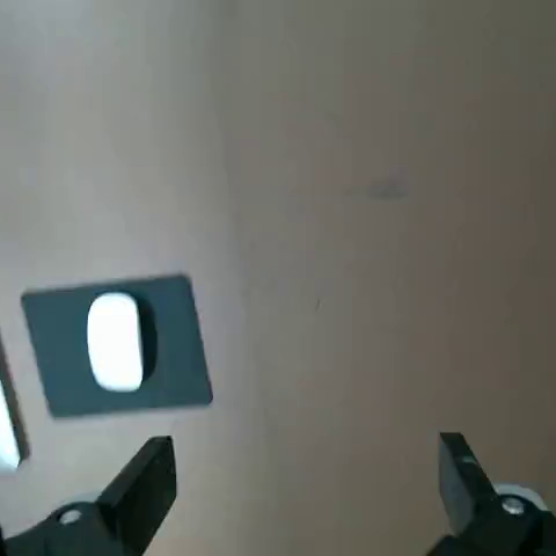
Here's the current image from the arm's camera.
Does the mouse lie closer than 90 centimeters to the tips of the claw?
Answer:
yes
